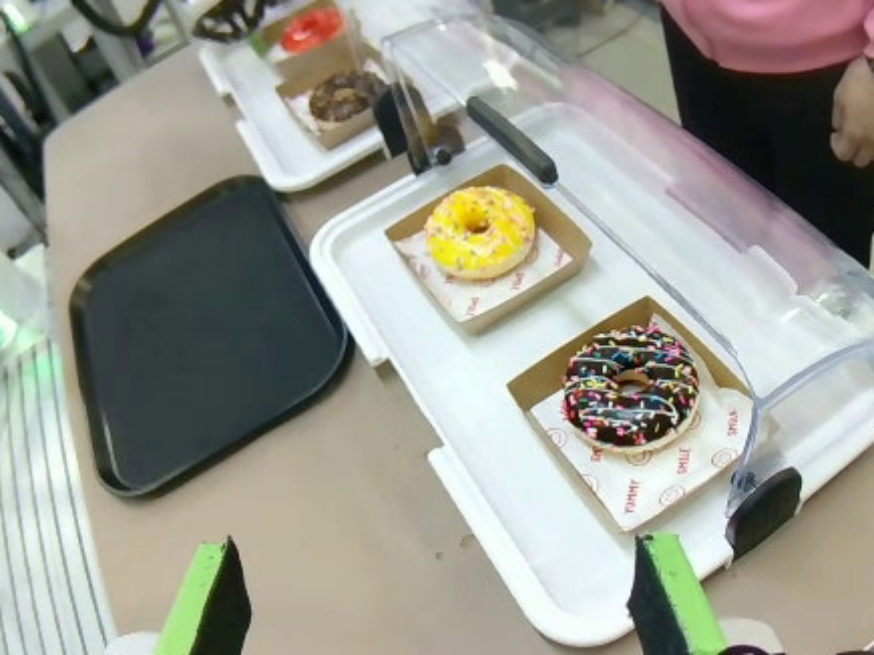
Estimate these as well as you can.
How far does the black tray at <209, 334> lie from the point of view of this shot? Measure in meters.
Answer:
Depth: 0.662 meters.
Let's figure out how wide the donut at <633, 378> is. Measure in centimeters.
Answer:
Around 9.2 centimeters, I'd say.
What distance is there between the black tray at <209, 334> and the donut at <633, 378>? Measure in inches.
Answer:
About 16.0 inches apart.
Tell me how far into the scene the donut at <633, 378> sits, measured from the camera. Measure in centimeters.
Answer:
About 48.3 centimeters from the camera.
